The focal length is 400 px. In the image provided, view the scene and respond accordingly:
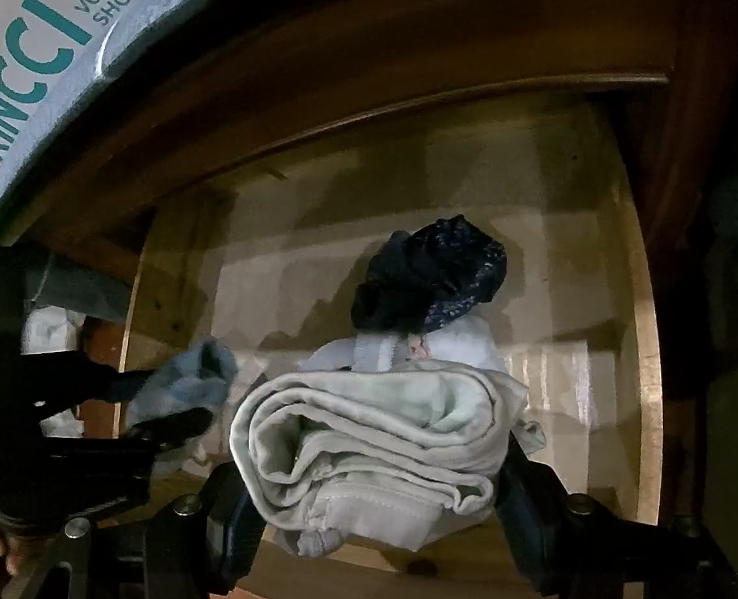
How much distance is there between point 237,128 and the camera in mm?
141

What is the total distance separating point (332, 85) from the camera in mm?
120

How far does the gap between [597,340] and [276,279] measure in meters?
0.238

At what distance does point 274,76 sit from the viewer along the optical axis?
11.5 cm

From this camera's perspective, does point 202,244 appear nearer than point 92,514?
No

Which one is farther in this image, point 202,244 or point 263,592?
point 202,244

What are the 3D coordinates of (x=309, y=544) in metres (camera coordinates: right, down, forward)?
(-0.016, 0.061, 0.085)

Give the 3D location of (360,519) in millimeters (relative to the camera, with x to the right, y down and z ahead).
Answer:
(-2, 51, 82)

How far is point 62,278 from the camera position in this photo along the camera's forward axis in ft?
0.920

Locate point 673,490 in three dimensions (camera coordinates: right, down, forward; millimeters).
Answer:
(332, 203, 302)

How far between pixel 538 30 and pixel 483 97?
3.6cm

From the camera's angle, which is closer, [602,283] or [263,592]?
[263,592]

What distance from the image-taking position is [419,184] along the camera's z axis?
0.933 ft

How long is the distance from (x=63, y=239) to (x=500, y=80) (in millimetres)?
312

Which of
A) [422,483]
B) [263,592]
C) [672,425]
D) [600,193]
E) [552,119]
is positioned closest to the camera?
[422,483]

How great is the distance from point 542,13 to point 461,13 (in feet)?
0.076

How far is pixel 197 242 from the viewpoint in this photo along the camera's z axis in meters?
0.360

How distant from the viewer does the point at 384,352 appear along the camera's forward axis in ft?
0.710

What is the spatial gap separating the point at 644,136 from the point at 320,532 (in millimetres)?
196

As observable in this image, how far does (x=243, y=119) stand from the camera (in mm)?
137

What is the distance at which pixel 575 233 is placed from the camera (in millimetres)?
224

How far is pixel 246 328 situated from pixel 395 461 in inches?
10.01

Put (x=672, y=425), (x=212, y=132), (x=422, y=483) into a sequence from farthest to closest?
(x=672, y=425)
(x=212, y=132)
(x=422, y=483)
